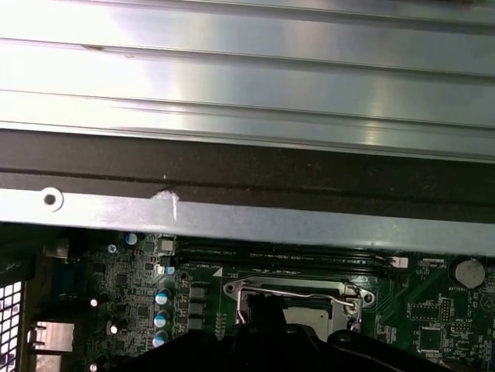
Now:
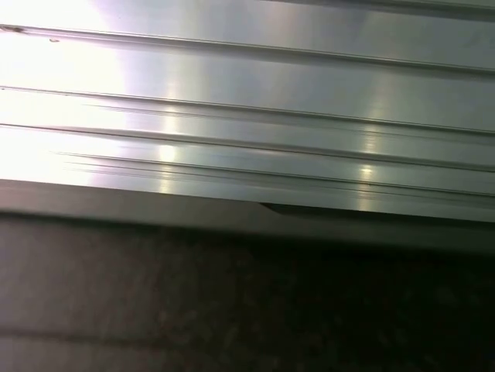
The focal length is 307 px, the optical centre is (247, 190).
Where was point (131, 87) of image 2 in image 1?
[194, 93]
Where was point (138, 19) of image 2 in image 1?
[199, 38]
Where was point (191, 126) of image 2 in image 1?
[243, 125]
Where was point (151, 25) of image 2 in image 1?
[211, 42]
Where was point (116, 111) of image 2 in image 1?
[180, 113]
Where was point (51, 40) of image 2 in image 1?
[126, 56]
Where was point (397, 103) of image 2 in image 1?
[413, 103]
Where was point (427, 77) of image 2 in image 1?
[436, 81]
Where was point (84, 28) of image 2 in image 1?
[155, 45]
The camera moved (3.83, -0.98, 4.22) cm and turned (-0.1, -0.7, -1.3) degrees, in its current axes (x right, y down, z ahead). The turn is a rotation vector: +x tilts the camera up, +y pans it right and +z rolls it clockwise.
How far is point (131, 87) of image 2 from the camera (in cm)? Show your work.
Match in image 1: (194, 93)
Lens distortion: small
Corrected for the turn = (194, 93) rotated by (0.1, 0.7, 1.3) degrees = (200, 91)
Disparity in x = 200 - 131 = 69 px
Pixels from centre = 200 - 247 = -47 px
Depth = (focal length × move right - pixels from centre × move ahead) / disparity = (307 × 3.83 - (-47) × 4.22) / 69 = (1175.81 - (-198.34)) / 69 = 1374.15 / 69 = 19.9 cm
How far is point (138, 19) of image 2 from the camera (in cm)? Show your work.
Match in image 1: (199, 38)
Lens distortion: small
Corrected for the turn = (199, 38) rotated by (0.1, 0.7, 1.3) degrees = (206, 37)
Disparity in x = 206 - 138 = 68 px
Pixels from centre = 206 - 247 = -41 px
Depth = (focal length × move right - pixels from centre × move ahead) / disparity = (307 × 3.83 - (-41) × 4.22) / 68 = (1175.81 - (-173.02)) / 68 = 1348.83 / 68 = 19.8 cm
